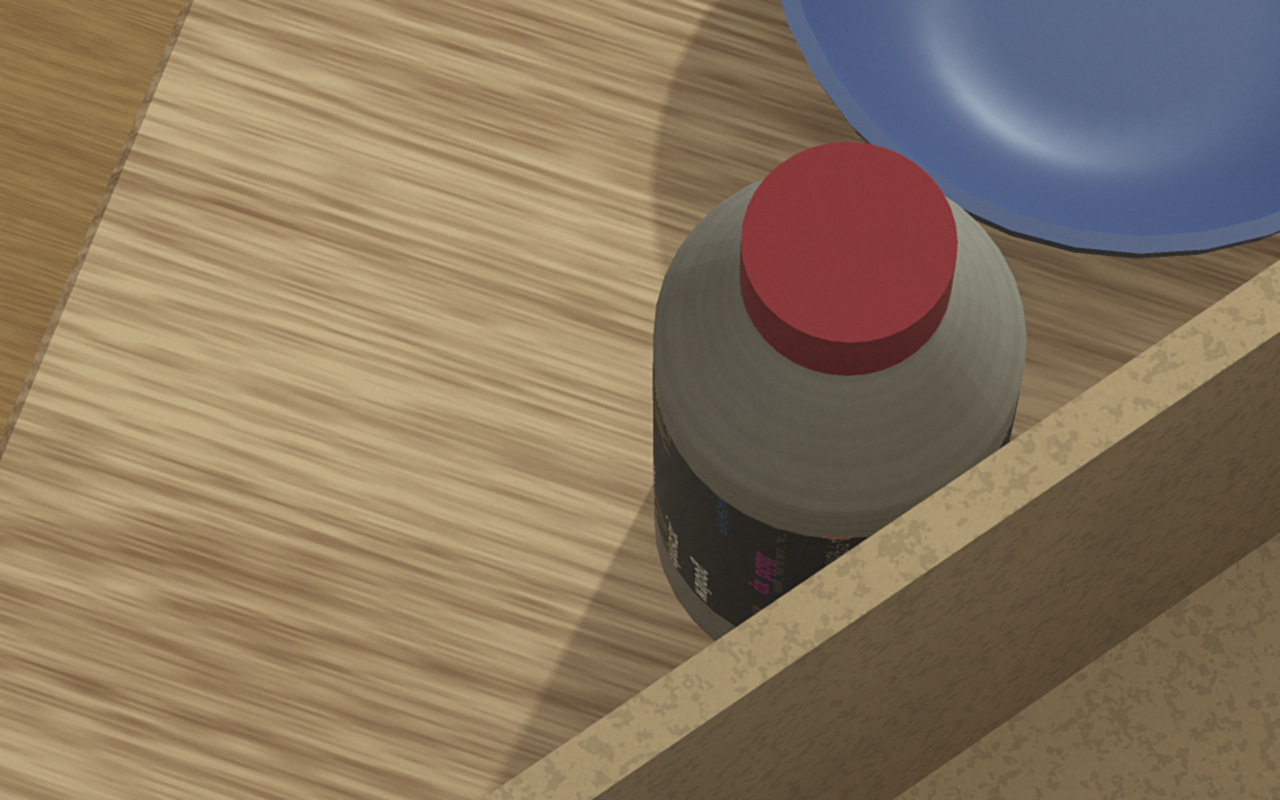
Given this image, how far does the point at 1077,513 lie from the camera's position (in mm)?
646

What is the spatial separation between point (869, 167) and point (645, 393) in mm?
123

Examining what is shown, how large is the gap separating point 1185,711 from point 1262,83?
110 millimetres

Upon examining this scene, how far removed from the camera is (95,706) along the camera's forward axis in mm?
738

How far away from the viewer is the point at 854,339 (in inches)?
24.93

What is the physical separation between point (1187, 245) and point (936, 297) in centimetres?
10.7

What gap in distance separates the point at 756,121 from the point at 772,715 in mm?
167

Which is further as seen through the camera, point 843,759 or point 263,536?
point 263,536

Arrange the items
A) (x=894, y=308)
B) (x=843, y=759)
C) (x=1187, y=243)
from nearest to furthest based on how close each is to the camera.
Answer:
(x=894, y=308) < (x=843, y=759) < (x=1187, y=243)

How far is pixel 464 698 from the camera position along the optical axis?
2.423ft

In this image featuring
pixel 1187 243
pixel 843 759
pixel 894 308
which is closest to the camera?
pixel 894 308

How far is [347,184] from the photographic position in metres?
0.77

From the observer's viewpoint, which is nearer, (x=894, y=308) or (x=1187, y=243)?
(x=894, y=308)

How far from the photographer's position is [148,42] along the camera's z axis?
1644 millimetres

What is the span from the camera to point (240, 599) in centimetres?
74.5

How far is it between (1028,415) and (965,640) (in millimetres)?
94

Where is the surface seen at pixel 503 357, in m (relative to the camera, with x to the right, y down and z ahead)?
(-0.022, -0.007, 0.759)

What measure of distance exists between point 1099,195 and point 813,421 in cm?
12.4

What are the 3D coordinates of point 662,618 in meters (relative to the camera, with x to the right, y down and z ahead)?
(0.004, 0.035, 0.743)

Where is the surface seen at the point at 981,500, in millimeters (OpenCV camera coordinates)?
(46, 14, 623)

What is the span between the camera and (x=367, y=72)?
2.549ft

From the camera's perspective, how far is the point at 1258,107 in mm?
770

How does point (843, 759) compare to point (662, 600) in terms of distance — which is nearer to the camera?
point (843, 759)
